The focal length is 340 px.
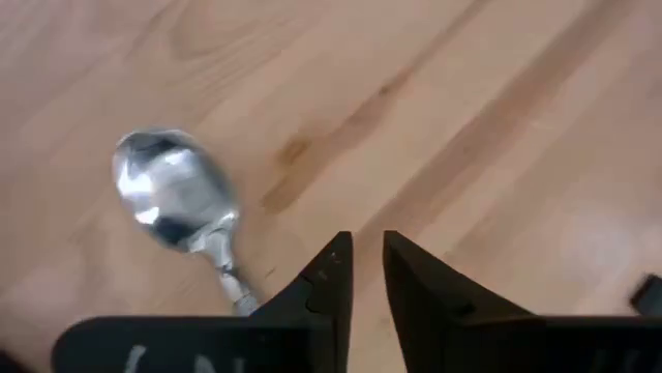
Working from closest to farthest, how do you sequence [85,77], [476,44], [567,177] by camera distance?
[85,77]
[476,44]
[567,177]

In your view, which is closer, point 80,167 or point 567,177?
point 80,167

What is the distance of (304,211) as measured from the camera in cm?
17.9

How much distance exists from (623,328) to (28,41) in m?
0.208

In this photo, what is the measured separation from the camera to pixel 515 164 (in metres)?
0.208

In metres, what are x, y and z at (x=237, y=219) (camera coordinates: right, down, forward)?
(-0.049, 0.015, 0.171)

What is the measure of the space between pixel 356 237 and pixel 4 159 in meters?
0.167

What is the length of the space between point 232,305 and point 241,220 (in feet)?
0.149

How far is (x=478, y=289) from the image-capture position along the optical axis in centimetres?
6.6

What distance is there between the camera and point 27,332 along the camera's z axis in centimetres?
15.4

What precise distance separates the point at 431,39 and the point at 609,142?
14.7 cm

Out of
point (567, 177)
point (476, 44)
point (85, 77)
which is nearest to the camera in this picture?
point (85, 77)

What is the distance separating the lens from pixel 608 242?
0.234 m

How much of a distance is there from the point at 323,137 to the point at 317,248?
0.060 meters

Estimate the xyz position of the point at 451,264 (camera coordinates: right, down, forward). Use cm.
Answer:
(7.2, 4.5, 20.5)

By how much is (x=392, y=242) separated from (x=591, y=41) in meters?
0.219

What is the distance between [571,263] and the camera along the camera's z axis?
0.228 meters

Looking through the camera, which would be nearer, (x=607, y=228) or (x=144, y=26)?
(x=144, y=26)

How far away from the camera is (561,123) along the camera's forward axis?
0.213 m

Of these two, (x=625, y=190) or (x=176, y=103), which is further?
(x=625, y=190)

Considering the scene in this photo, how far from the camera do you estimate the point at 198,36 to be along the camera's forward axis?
158mm

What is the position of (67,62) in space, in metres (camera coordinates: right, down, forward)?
(-0.117, -0.056, 0.146)

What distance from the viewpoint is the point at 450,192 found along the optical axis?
199 millimetres
